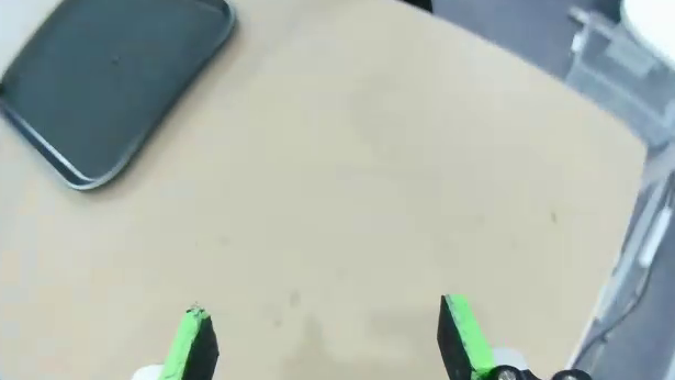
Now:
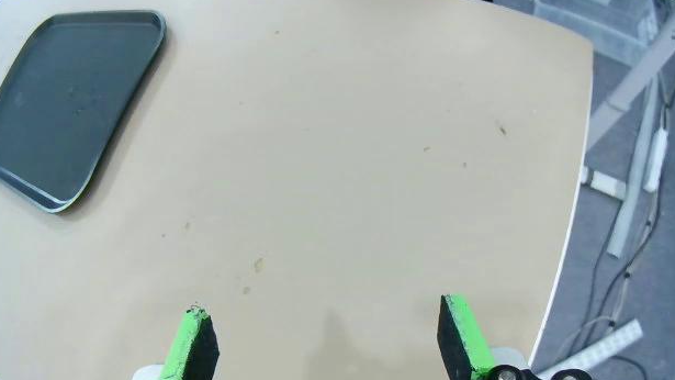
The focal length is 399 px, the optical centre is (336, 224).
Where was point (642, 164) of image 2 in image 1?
[640, 238]
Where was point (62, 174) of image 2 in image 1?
[92, 149]
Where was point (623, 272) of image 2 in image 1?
[601, 337]
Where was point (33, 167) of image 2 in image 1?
[60, 130]
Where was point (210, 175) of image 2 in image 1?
[263, 193]
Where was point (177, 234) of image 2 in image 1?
[216, 247]
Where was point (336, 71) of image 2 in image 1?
[411, 117]
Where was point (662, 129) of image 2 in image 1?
[666, 209]
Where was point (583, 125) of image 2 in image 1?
[625, 225]
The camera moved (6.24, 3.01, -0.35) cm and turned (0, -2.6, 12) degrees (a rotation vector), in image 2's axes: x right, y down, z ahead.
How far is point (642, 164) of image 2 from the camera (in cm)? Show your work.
In image 1: (640, 238)
Lens distortion: too large to triangulate
Depth: about 110.1 cm
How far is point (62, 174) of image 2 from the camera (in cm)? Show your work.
In image 1: (92, 149)
Lens distortion: too large to triangulate
Depth: about 39.0 cm
